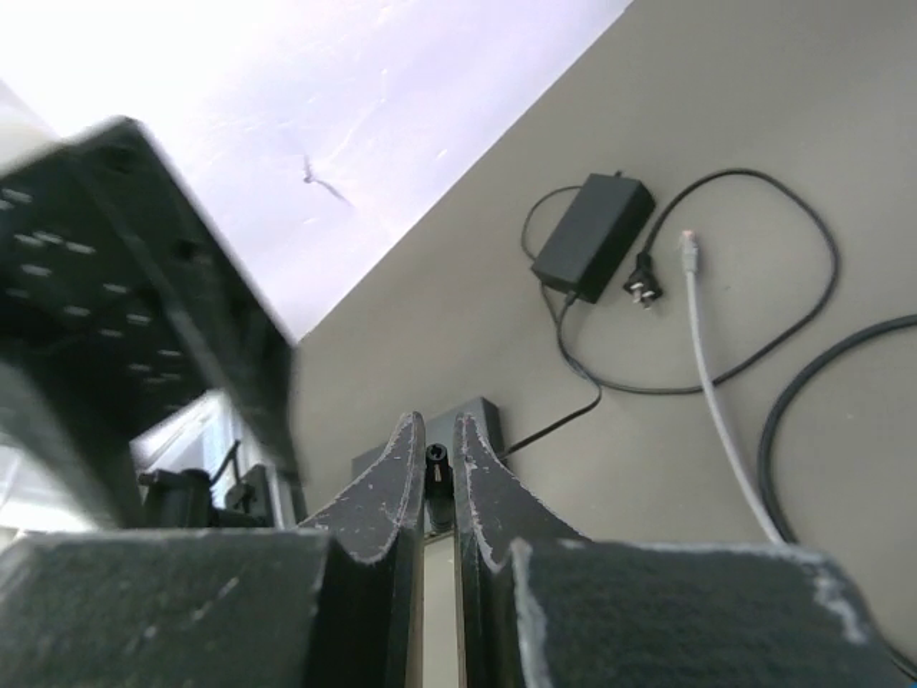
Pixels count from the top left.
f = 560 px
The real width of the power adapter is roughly 0.06 m.
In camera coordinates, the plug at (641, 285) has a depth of 0.44 m.
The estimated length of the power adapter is 0.11 m.
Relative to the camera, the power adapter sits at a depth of 0.47 m.
